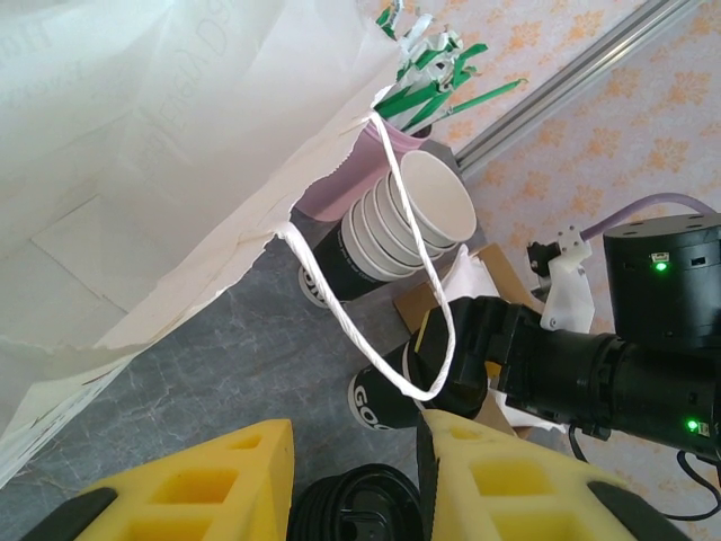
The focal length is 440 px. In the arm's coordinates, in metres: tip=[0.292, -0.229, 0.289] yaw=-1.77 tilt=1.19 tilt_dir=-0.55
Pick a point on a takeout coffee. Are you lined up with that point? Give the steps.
Takeout coffee: at (383, 400)
Where the gripper would land if lowered straight down: (74, 527)
Offset right in the image ≈ 0.203 m
Offset up in the image ≈ 0.106 m
Image right, in the arm's axes = (cos(yaw), sin(yaw)) = (cos(-1.77), sin(-1.77)) = (-0.198, -0.980)
Image up, in the arm's axes = (-sin(yaw), cos(yaw)) = (0.980, -0.198)
Move = offset right · image right + offset up · image up = 0.203 · (-0.198, -0.980) + 0.106 · (0.980, -0.198) = (0.064, -0.220) m
Goal = tip + move = (0.292, -0.229) + (0.064, -0.220) = (0.356, -0.449) m
Distance to move = √(0.064² + (-0.220)²) = 0.229 m
Lined up (within 0.02 m)? 0.229 ≥ 0.02, so no
